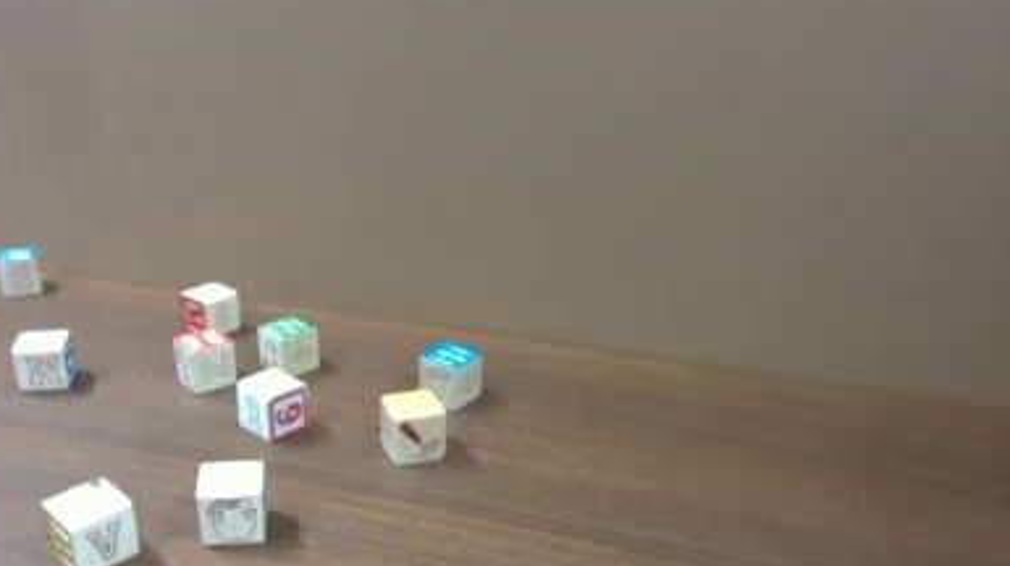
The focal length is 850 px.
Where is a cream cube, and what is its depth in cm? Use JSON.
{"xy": [90, 509], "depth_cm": 38.2}
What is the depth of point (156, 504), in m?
0.439
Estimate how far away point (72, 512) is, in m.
0.380
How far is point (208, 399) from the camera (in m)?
0.542
